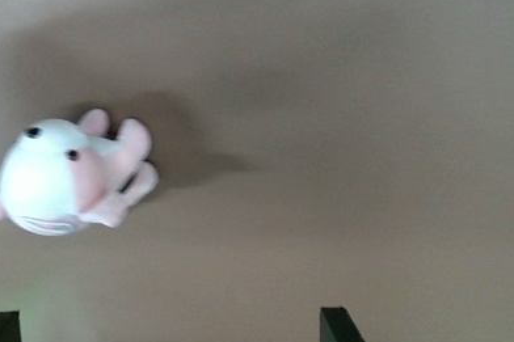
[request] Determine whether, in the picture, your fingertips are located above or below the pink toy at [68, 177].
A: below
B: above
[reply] A: below
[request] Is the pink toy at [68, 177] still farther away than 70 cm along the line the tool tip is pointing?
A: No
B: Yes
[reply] A: No
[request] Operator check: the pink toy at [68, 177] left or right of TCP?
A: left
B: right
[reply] A: left
